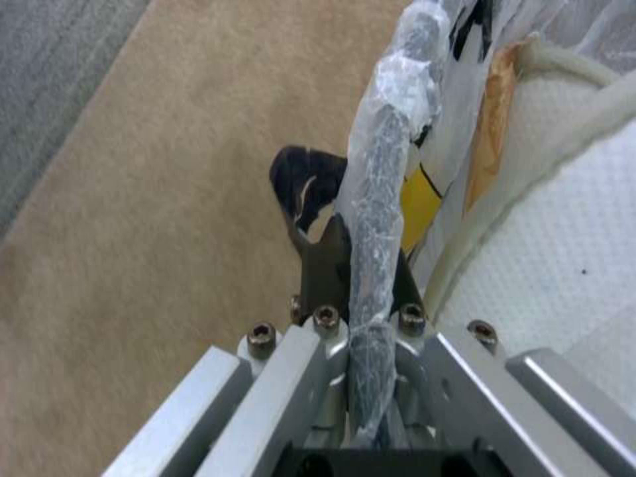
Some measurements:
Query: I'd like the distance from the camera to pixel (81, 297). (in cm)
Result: 38.5
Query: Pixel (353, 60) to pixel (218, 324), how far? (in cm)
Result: 35.6
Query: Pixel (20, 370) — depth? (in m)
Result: 0.360
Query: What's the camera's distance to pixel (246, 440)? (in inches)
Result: 2.5
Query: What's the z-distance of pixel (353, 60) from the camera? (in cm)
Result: 50.5
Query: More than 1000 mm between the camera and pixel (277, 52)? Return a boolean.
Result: false
